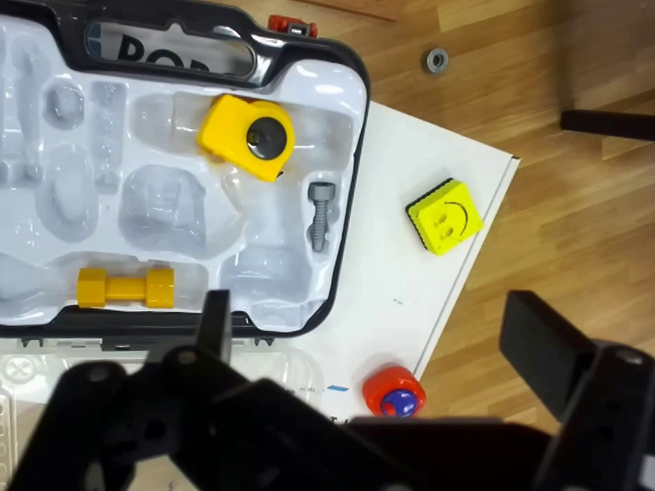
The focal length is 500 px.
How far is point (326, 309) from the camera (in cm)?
41.3
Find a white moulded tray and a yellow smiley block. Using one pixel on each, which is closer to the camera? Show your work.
White moulded tray: at (94, 191), depth ≈ 35.1 cm
Yellow smiley block: at (443, 213), depth ≈ 43.4 cm
Comparison: 35.1 < 43.4
Closer: white moulded tray
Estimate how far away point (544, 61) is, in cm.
55.5
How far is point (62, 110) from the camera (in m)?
0.334
